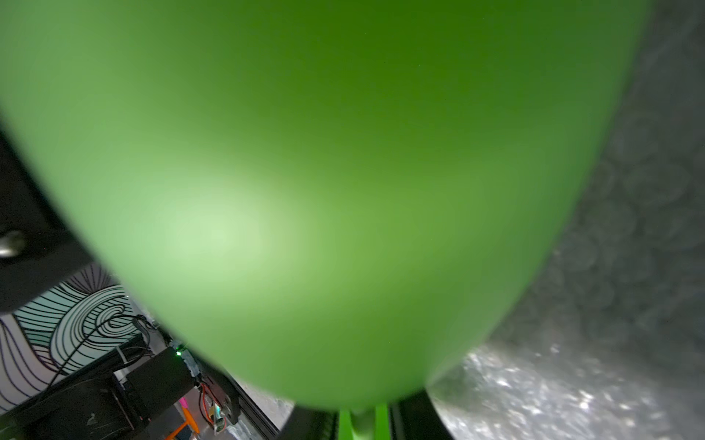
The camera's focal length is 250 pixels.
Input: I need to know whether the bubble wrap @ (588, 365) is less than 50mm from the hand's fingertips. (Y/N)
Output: N.
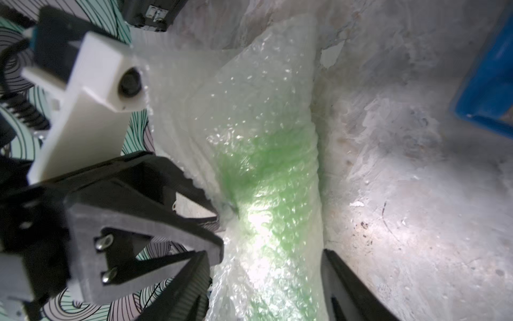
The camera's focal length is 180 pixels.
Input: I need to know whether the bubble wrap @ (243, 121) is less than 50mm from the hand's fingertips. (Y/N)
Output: N.
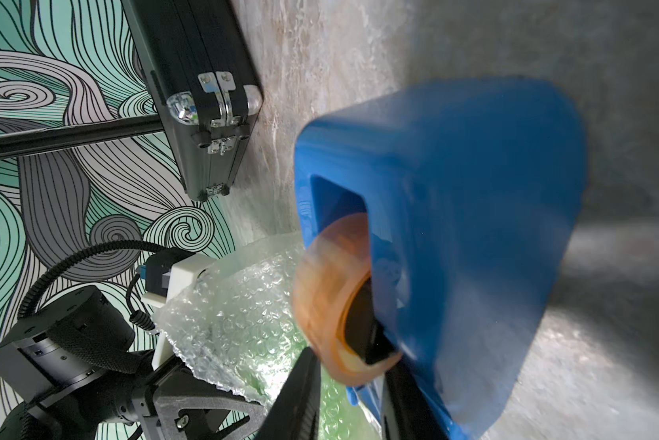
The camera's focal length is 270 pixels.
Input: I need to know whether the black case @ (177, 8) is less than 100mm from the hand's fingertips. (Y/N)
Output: N.
